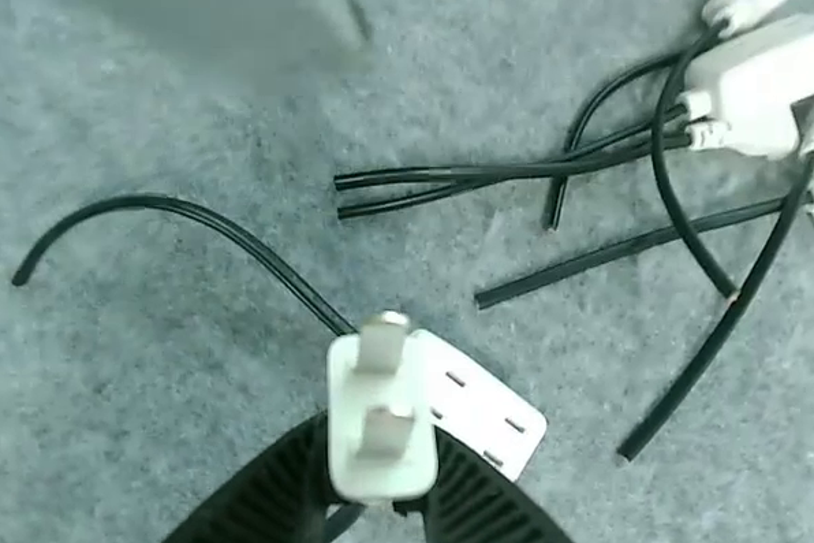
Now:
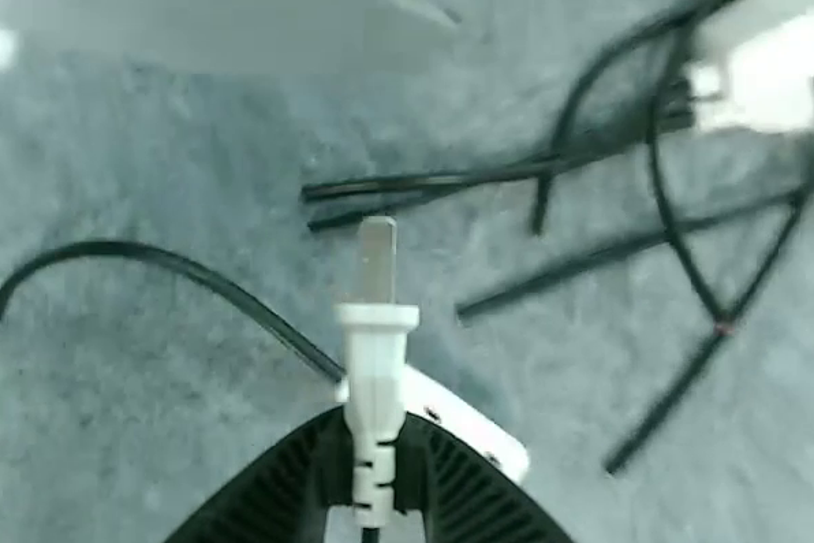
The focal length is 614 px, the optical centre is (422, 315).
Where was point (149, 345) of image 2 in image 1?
[174, 312]
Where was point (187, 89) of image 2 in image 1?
[231, 86]
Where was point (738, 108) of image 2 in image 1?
[727, 127]
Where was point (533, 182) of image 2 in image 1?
[546, 184]
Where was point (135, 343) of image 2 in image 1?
[161, 310]
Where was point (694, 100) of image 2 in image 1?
[690, 122]
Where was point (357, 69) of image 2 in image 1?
[385, 79]
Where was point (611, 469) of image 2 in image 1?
[624, 452]
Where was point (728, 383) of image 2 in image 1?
[736, 377]
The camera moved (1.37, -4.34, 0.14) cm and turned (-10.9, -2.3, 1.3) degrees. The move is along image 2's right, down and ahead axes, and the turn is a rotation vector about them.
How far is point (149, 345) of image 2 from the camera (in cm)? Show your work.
Match in image 1: (174, 312)
Lens distortion: small
Corrected for the turn = (174, 312) rotated by (10.9, 2.3, -1.3) degrees = (197, 200)
Parallax in y = 200 − 345 = -145 px
Pixels from centre = 200 − 315 = -115 px
Depth = (focal length × move down − pixels from centre × move ahead) ÷ parallax = (614 × (-4.34) − (-115) × 0.14) ÷ (-145) = (-2664.76 − (-16.1)) ÷ (-145) = -2648.66 ÷ (-145) = 18.3 cm
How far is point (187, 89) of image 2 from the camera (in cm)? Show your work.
Match in image 1: (231, 86)
Lens distortion: small
Corrected for the turn = (231, 86) rotated by (10.9, 2.3, -1.3) degrees = (234, -50)
Parallax in y = -50 − 89 = -139 px
Pixels from centre = -50 − 315 = -365 px
Depth = (focal length × move down − pixels from centre × move ahead) ÷ parallax = (614 × (-4.34) − (-365) × 0.14) ÷ (-139) = (-2664.76 − (-51.1)) ÷ (-139) = -2613.66 ÷ (-139) = 18.8 cm
